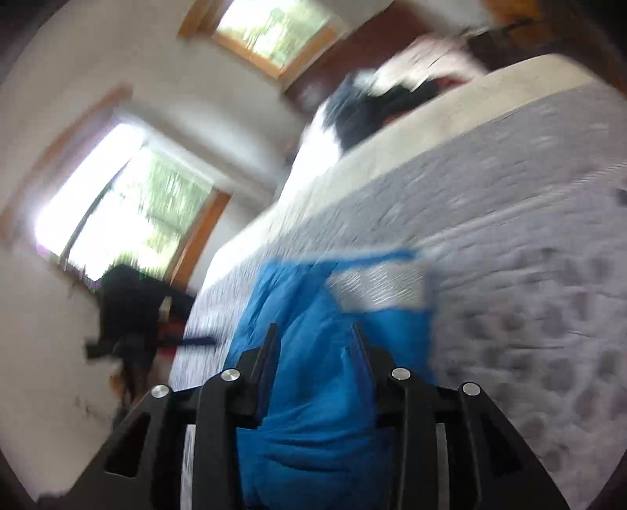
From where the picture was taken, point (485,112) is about 25.2 centimetres away.
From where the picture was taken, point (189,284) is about 173.1 centimetres away.
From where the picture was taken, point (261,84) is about 220.0 centimetres away.
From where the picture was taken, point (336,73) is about 189.6 centimetres away.
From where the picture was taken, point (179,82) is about 185.8 centimetres away.
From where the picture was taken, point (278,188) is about 232.0 centimetres away.
